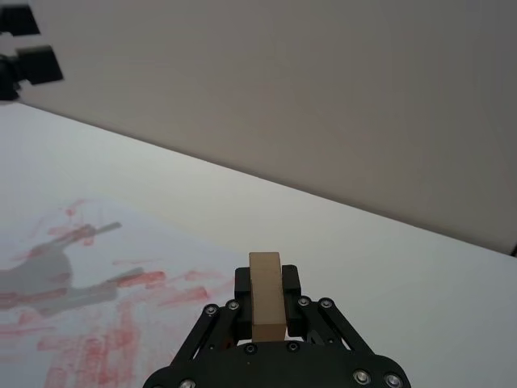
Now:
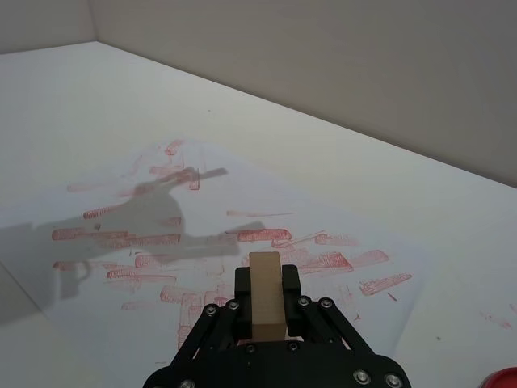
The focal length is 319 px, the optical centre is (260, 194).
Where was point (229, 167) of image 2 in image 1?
[123, 220]
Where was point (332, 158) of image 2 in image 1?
[217, 202]
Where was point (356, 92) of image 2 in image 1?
[240, 141]
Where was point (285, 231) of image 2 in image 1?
[161, 273]
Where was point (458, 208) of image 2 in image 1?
[314, 234]
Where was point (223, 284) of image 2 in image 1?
[96, 327]
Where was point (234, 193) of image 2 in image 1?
[123, 244]
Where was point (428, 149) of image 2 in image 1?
[302, 183]
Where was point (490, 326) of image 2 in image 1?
hidden
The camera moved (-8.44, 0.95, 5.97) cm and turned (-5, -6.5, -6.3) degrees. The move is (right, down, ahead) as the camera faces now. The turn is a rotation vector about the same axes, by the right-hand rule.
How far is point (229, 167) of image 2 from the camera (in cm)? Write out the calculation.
In image 1: (123, 220)
Lens distortion: small
Without the rotation = (123, 220) rotated by (5, 6.5, 6.3) degrees = (164, 179)
Disparity in x = 164 - 229 = -65 px
Pixels from centre = 164 - 260 = -96 px
Depth = (focal length * move right - pixels from centre * move ahead) / disparity = (319 * (-8.44) - (-96) * 5.97) / (-65) = (-2692.36 - (-573.12)) / (-65) = -2119.24 / (-65) = 32.6 cm
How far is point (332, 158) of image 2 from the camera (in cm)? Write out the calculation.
In image 1: (217, 202)
Lens distortion: small
Without the rotation = (217, 202) rotated by (5, 6.5, 6.3) degrees = (254, 171)
Disparity in x = 254 - 332 = -78 px
Pixels from centre = 254 - 260 = -6 px
Depth = (focal length * move right - pixels from centre * move ahead) / disparity = (319 * (-8.44) - (-6) * 5.97) / (-78) = (-2692.36 - (-35.82)) / (-78) = -2656.54 / (-78) = 34.1 cm
